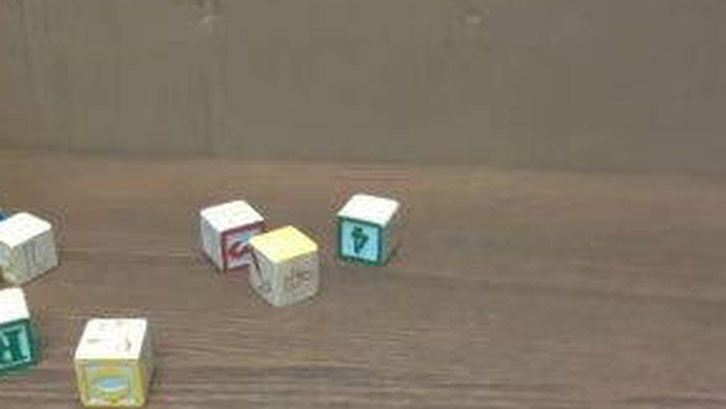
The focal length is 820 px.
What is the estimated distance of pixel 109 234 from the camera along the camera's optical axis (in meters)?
0.522

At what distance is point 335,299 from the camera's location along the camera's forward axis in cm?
46.2

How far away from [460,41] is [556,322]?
228mm

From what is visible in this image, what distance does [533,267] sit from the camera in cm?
50.0

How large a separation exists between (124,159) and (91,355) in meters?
0.302

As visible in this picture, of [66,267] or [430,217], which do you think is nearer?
[66,267]

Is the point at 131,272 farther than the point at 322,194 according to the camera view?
No

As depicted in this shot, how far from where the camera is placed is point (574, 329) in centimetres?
44.3

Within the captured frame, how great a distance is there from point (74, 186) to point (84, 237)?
82 mm

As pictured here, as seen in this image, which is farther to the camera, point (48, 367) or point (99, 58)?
point (99, 58)

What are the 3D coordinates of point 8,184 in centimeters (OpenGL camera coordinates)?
(-26.9, 1.5, -58.7)

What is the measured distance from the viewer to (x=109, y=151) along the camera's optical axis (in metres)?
0.646

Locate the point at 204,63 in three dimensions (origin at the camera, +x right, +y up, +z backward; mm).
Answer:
(-121, 107, -609)

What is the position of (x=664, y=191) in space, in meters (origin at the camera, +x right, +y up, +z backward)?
(0.204, 0.009, -0.597)

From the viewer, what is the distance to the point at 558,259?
19.94 inches

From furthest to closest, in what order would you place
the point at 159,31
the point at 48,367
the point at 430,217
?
1. the point at 159,31
2. the point at 430,217
3. the point at 48,367

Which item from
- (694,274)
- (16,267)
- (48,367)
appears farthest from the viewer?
(694,274)

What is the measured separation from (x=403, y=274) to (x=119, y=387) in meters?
0.185

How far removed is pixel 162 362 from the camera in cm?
40.4

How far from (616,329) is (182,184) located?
31.2 cm

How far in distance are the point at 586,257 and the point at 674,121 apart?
0.154 metres

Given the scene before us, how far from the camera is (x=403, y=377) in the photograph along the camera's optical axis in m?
0.402

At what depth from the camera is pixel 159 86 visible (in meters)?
0.619
